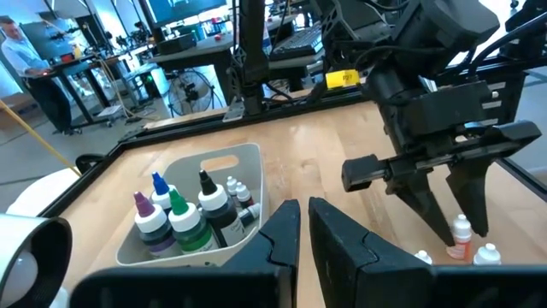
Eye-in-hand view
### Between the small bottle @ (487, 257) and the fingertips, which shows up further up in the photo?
The fingertips

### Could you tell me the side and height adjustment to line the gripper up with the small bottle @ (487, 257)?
Right by 161 mm, down by 96 mm

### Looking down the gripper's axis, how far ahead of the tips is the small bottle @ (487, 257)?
~85 mm

